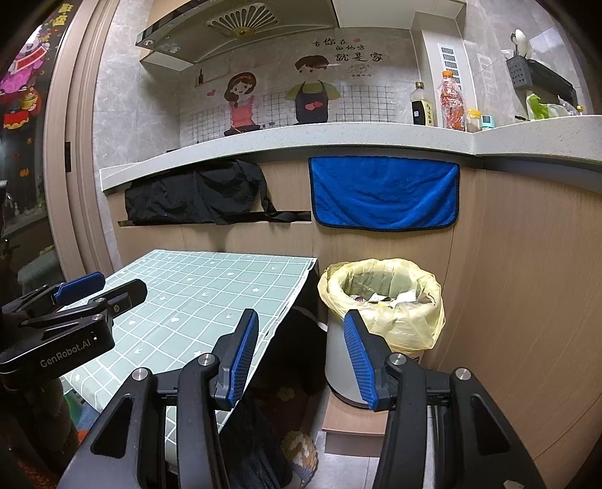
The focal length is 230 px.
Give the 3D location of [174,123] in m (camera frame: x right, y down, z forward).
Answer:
(-0.769, -0.808, 1.105)

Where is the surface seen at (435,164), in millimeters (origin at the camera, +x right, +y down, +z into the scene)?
(309, -208, 433)

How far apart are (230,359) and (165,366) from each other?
0.931ft

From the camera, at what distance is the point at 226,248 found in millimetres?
675

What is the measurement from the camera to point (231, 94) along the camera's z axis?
1.012 m

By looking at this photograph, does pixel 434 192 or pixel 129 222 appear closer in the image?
pixel 434 192

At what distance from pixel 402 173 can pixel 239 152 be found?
396mm

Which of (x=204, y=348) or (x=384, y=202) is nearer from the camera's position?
(x=204, y=348)

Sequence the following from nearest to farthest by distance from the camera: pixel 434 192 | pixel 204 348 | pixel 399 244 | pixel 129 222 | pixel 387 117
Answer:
pixel 204 348, pixel 434 192, pixel 399 244, pixel 129 222, pixel 387 117

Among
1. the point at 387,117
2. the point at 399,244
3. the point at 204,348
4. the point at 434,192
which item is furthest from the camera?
the point at 387,117

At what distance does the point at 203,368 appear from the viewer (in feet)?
0.228

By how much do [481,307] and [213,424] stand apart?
550 mm

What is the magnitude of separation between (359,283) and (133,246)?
3.029 ft

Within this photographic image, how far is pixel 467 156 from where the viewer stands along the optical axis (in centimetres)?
40.2

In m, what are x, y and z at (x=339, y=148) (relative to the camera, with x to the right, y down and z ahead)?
(0.091, -0.247, 0.489)

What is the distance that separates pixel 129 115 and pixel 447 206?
1.391 metres

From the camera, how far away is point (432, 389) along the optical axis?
0.062 meters

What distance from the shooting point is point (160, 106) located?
0.956 meters

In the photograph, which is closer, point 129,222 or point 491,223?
point 491,223

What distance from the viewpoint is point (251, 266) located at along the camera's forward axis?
0.574 meters

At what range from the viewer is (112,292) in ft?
0.383

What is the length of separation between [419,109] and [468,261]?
57.6 centimetres

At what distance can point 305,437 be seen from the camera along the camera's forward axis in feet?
1.762
